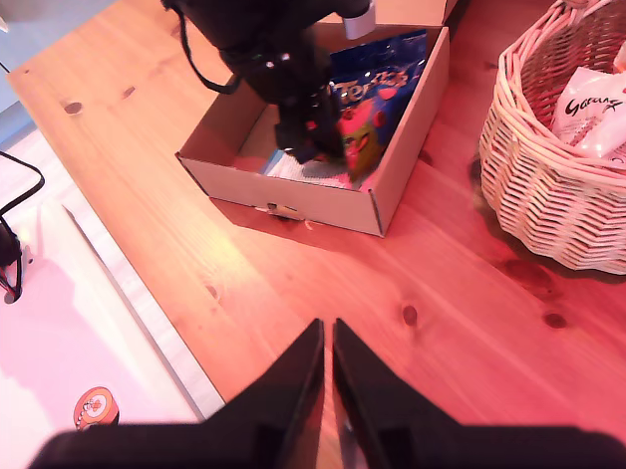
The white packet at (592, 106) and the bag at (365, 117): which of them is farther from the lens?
the bag

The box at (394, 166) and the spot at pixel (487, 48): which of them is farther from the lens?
the spot at pixel (487, 48)

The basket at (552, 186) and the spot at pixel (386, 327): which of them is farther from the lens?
the spot at pixel (386, 327)

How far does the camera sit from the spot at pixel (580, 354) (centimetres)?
31.1 centimetres

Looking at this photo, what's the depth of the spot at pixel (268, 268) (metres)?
0.416 metres

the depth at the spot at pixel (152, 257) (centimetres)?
45.9 centimetres

